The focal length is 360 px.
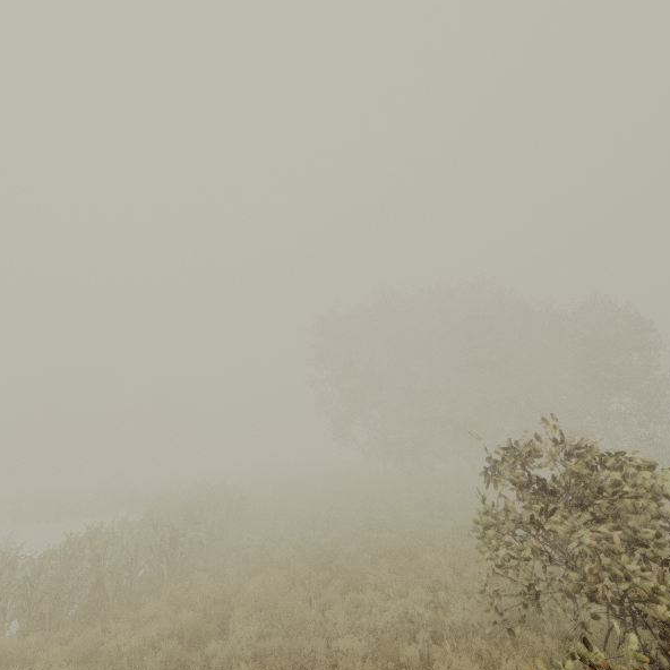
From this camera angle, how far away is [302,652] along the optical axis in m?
6.56

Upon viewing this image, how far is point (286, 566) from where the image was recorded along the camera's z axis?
432 inches

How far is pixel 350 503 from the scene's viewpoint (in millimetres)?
21356

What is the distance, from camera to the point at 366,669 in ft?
17.9

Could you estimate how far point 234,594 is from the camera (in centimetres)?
917

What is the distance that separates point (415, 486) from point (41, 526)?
27157 millimetres

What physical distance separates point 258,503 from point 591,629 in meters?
21.5

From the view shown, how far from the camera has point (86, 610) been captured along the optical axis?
8.95 metres

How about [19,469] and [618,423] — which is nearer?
[618,423]

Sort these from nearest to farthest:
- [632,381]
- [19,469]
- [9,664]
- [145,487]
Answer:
1. [9,664]
2. [632,381]
3. [145,487]
4. [19,469]

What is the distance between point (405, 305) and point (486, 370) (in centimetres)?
983

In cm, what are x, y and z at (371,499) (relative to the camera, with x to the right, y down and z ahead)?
(217, 963, 2114)

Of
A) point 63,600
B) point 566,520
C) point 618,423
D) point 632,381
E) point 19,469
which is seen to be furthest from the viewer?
point 19,469

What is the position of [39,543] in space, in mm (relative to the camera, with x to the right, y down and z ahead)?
(-17598, 12484, 22068)

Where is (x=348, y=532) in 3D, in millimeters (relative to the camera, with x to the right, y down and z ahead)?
(578, 8459, 15534)

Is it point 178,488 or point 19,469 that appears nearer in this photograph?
point 178,488

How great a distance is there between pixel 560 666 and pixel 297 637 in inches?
245

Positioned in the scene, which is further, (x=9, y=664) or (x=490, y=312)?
(x=490, y=312)

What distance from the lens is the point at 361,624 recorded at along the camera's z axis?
7380mm
